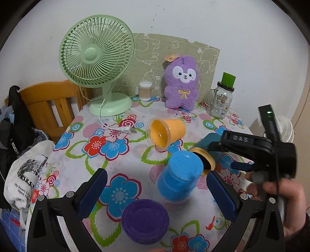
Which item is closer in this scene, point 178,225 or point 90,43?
point 178,225

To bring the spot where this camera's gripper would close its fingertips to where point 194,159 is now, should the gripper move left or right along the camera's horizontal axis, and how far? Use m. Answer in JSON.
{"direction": "right", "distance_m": 0.059}

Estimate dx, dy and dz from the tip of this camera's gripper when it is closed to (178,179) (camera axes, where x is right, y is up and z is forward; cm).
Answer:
(3.1, -2.6, 2.2)

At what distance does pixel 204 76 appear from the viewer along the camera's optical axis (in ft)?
1.528

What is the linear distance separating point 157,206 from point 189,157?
0.289ft

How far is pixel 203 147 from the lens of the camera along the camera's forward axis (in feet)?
0.766

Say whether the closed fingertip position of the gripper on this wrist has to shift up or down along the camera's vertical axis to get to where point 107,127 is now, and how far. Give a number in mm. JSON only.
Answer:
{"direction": "up", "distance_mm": 58}

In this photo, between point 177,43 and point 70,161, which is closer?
point 70,161

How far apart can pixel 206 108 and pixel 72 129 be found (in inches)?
21.38

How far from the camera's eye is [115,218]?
0.523ft

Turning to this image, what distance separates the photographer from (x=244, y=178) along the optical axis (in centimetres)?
23.0

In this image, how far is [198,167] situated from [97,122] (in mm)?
326

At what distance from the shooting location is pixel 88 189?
0.073m

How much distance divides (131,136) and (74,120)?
0.227 meters

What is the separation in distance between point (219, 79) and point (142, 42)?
0.393 meters

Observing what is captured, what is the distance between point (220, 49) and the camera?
36.9 centimetres

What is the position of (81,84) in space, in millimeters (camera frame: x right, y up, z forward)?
(-220, 148, 277)

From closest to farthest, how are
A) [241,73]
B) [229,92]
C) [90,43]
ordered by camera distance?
1. [90,43]
2. [229,92]
3. [241,73]

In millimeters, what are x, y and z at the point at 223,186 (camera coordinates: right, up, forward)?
(55, -41, 79)

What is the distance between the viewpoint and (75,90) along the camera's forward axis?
42.1 cm

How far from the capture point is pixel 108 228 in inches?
5.59

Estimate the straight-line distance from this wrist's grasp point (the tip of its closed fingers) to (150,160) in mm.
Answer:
135

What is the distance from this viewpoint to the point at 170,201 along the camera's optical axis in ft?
0.637

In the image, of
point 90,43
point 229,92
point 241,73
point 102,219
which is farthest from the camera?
point 241,73

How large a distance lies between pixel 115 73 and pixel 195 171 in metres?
0.307

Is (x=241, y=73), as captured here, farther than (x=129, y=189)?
Yes

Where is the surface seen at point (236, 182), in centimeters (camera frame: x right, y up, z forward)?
(19.5, -11.5, 22.4)
